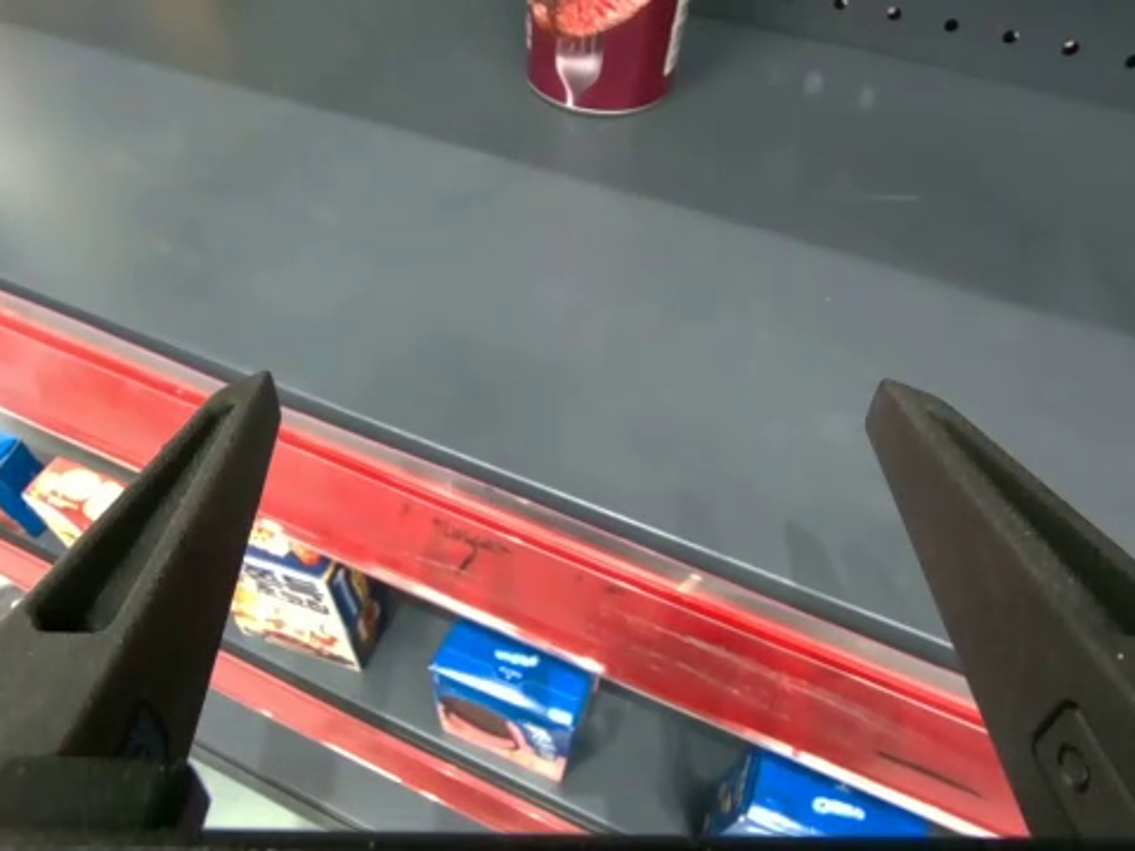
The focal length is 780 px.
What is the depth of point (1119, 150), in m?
0.38
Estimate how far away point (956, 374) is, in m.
0.29
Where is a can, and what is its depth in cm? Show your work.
Position in the image: (604, 43)
Endpoints: (528, 56), (677, 56)
Span in pixels = 677 − 528 = 149 px
True span ≈ 6.9 cm
Distance from the camera = focal length × true span / span in pixels = 780 × 6.9 / 149 = 36.1 cm
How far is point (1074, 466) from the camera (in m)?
0.26
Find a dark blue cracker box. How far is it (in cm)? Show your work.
Position in the image: (509, 689)
Endpoints: (434, 666), (575, 727)
Span in pixels = √((575 − 434)² + (727 − 666)²) = 154 px
True span ≈ 9.1 cm
Distance from the camera = focal length × true span / span in pixels = 780 × 9.1 / 154 = 46.1 cm
